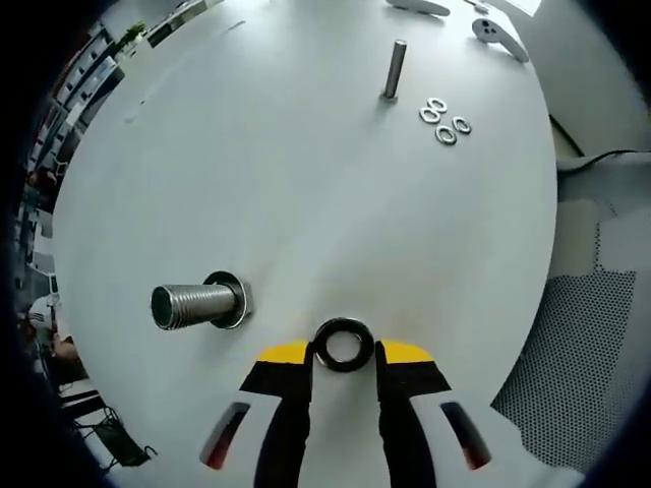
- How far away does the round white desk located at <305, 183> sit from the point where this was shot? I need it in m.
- Somewhere near 0.137 m.
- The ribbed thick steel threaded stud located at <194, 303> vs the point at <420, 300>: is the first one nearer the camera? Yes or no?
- Yes
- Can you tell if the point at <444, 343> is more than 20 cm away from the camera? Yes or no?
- No
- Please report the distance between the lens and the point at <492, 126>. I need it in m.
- Somewhere near 0.148 m.
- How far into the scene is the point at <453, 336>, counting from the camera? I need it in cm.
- I'd estimate 12.0 cm.
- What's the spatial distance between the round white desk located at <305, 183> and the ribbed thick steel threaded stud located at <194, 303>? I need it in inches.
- 3.9 in or so.
